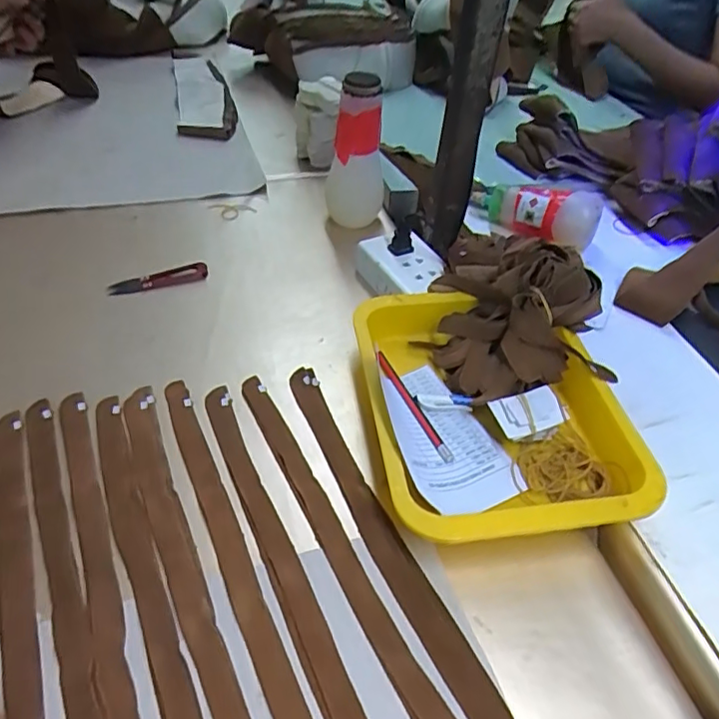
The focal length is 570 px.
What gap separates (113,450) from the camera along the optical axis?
1.449 ft

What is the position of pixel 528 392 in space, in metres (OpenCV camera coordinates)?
(0.141, 0.028, 0.475)

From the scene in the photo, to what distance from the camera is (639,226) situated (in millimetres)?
742

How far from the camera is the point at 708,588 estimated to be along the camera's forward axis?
1.293ft

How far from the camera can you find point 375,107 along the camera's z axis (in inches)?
24.74

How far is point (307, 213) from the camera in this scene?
2.403ft

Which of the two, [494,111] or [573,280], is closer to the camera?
[573,280]

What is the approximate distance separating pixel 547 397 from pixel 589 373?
0.153 ft

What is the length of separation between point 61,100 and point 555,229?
811 mm

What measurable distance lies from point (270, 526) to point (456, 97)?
1.356 feet

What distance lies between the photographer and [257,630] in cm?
35.3

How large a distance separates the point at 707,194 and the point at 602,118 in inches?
16.34

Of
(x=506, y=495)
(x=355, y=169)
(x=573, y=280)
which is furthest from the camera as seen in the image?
(x=355, y=169)

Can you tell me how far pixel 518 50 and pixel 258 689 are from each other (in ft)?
3.521

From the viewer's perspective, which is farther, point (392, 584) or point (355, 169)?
point (355, 169)

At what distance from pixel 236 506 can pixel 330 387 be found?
141mm

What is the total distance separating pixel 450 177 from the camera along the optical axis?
572 millimetres

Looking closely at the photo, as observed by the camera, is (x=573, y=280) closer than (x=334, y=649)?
No

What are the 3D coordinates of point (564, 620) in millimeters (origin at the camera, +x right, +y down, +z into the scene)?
(136, 173, 377)

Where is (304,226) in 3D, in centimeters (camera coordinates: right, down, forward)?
(-6.9, -16.6, 71.1)

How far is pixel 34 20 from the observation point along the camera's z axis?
781 millimetres

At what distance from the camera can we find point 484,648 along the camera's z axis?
36.1 cm

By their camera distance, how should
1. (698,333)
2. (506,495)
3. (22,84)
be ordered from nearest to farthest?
(506,495), (698,333), (22,84)
